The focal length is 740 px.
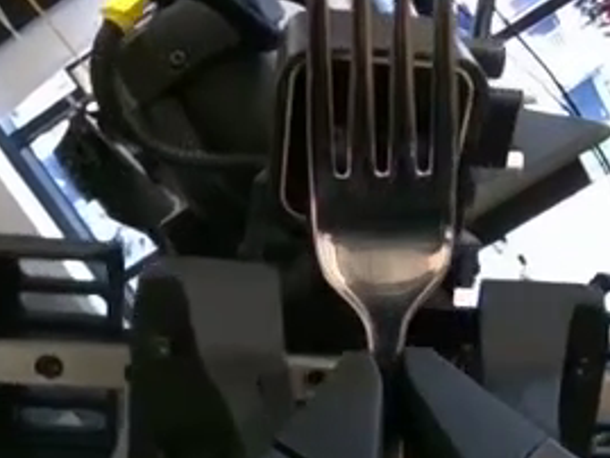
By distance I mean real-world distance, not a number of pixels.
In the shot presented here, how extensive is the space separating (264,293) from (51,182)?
356.2 centimetres

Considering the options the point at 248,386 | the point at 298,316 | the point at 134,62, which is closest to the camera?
the point at 248,386

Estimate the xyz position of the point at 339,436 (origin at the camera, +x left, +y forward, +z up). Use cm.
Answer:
(-0.4, 7.5, -2.1)

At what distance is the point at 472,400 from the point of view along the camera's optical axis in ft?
0.276

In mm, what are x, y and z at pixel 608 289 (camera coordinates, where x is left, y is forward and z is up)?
(-73, 176, -15)

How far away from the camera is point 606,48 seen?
10.576 ft

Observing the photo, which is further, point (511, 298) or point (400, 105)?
point (511, 298)

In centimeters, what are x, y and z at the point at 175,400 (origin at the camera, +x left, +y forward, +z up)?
(2.7, 15.4, -3.6)

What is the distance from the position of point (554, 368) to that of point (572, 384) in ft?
0.056

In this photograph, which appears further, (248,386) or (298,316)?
(298,316)

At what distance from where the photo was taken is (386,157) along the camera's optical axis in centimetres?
11.7

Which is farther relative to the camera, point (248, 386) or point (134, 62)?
point (134, 62)

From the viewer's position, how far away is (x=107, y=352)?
17.2 cm

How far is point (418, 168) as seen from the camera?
118 millimetres

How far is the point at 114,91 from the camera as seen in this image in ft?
0.790

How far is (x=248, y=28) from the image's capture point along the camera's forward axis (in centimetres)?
22.9

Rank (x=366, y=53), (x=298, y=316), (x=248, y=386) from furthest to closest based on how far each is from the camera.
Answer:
(x=298, y=316), (x=248, y=386), (x=366, y=53)

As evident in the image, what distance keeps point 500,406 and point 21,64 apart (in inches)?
141.79

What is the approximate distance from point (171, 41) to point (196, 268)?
3.95 inches

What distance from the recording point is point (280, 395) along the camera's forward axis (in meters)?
0.148

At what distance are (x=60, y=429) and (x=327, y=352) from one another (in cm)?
7.0

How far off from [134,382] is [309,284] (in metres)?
0.045

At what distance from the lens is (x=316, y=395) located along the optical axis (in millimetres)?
86
